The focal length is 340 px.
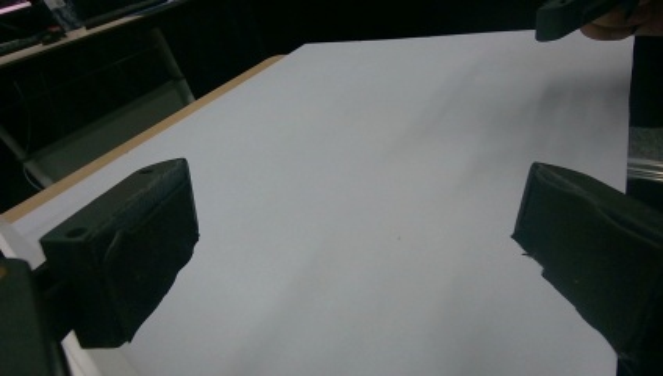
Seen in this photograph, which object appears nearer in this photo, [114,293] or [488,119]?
[114,293]

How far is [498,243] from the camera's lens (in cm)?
20.7

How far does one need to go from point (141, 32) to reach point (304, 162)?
1087 millimetres

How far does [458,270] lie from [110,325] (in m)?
0.179

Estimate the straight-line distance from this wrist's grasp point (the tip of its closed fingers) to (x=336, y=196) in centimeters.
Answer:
16.6

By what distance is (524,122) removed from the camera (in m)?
0.304

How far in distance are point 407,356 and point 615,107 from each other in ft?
0.948

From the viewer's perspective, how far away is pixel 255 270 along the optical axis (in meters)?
0.233

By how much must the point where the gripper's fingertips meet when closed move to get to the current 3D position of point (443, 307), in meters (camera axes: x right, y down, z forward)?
(0.050, 0.062, 0.070)

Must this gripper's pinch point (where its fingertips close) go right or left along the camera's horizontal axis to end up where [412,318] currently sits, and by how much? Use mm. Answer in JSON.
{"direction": "right", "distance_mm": 33}

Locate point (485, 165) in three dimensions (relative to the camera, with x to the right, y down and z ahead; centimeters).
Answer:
(12.2, -1.8, 26.8)

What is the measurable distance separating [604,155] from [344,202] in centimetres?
19.5

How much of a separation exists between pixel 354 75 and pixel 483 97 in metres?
0.193

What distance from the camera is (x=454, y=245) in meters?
0.213

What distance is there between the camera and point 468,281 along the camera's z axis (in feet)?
0.626

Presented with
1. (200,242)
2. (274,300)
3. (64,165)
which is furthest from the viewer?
(64,165)

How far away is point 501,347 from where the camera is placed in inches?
6.29

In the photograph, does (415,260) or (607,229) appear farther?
(415,260)

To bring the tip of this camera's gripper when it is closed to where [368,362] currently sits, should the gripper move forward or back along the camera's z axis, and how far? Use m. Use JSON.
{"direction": "forward", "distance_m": 0.056}

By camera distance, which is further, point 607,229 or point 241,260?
point 241,260

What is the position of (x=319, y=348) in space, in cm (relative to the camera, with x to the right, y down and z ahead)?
(-0.6, 8.5, 17.9)

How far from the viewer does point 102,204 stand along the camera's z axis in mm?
69

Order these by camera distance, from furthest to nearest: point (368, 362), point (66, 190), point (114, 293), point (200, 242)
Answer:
point (66, 190) → point (200, 242) → point (368, 362) → point (114, 293)

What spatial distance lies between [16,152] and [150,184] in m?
1.723

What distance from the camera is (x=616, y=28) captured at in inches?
10.53

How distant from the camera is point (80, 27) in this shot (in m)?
1.120

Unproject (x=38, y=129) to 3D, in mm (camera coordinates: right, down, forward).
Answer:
(-1323, -266, 1519)
